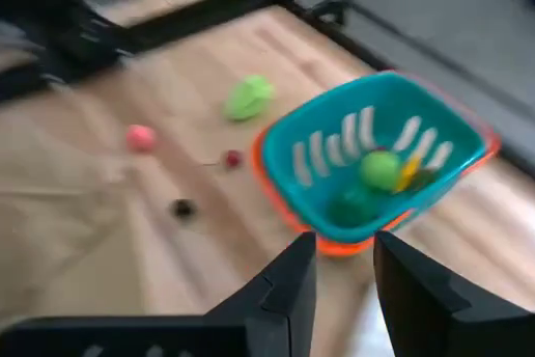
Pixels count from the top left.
Question for the scene: gripper goes 500mm ahead in its facing direction — is the small dark ball located at 182,208 still beyond it? Reply YES or NO. -> NO
How much approach distance remains between the fingertips and the green ball located at 381,162? -> 285mm
What left-right shift would put the TCP in line with the green ball located at 381,162? -> 63mm right
